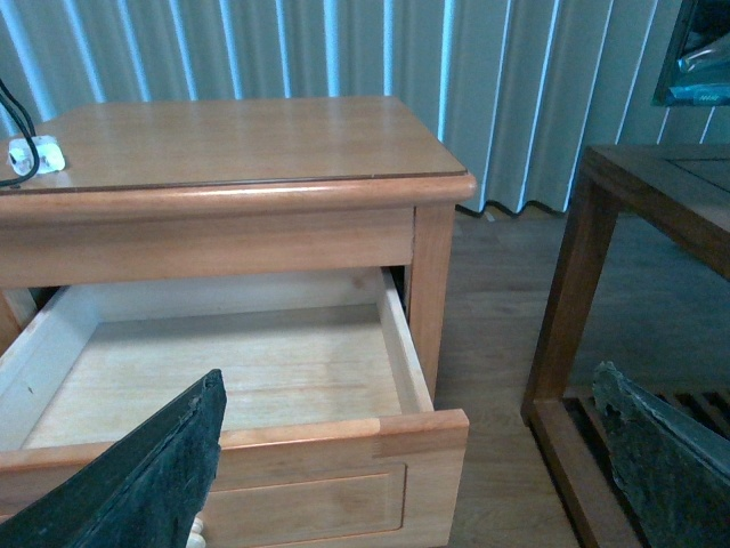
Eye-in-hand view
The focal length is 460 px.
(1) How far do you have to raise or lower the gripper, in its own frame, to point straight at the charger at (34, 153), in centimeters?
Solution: Down 3 centimeters.
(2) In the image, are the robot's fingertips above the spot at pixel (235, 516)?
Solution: Yes.
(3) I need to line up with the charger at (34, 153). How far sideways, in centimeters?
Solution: Left 29 centimeters.
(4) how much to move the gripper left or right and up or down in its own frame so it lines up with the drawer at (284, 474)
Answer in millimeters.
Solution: Left 58 millimeters, down 173 millimeters.
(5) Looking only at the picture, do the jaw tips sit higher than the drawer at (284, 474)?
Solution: Yes.
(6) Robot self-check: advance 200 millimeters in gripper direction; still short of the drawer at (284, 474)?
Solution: No.
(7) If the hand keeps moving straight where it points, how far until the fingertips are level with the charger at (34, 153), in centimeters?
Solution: ~30 centimeters.
